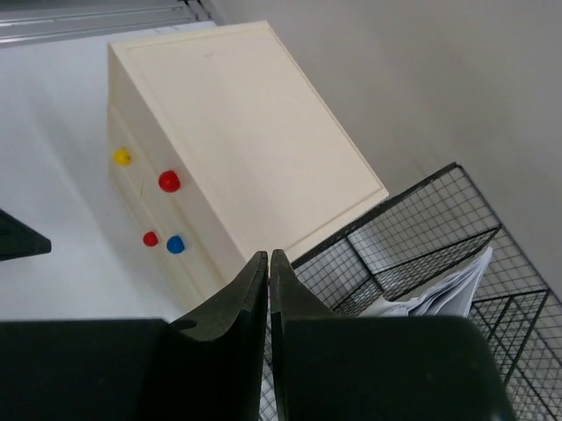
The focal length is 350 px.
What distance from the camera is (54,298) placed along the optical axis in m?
0.395

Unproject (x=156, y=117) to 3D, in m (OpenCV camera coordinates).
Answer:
(-0.098, -0.075, 0.269)

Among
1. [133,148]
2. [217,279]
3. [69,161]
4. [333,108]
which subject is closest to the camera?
[217,279]

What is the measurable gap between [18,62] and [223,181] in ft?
1.410

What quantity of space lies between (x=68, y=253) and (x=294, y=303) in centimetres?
42.5

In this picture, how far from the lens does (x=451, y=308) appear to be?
0.312 metres

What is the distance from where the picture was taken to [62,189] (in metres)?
0.443

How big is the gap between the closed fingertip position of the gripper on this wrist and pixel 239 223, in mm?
117

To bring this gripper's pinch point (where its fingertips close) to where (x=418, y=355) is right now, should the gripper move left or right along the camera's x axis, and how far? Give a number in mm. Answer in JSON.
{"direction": "right", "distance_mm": 18}

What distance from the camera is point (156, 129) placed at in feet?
0.904

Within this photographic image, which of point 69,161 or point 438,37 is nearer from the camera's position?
point 438,37

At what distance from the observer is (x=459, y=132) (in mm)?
448

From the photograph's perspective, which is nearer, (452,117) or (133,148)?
(133,148)

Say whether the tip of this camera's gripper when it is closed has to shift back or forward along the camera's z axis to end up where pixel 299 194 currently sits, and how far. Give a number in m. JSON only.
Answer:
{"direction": "forward", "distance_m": 0.148}

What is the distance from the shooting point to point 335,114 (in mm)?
584

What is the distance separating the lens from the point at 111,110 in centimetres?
34.4

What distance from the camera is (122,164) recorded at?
37.2 centimetres

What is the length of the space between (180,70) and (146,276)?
269mm

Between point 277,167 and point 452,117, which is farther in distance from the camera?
point 452,117

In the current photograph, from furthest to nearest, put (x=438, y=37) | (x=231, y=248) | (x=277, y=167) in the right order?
(x=438, y=37) > (x=277, y=167) > (x=231, y=248)

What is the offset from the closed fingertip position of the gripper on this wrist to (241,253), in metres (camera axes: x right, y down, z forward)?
(-0.025, 0.010, 0.105)

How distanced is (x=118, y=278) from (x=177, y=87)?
0.868 ft

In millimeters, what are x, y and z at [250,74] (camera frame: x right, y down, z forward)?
(-30, -131, 328)

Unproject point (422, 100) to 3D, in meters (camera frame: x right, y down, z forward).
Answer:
(0.189, -0.152, 0.465)

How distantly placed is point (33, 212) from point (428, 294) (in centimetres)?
45.3

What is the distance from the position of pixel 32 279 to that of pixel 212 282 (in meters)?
0.226

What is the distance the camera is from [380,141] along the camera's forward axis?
0.541 metres
